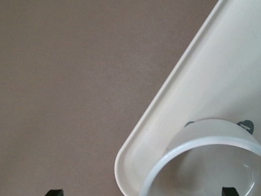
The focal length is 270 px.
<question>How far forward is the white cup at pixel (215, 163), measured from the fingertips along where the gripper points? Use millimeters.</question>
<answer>I'd say 63mm.</answer>
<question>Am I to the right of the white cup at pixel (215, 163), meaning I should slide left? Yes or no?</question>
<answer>No</answer>
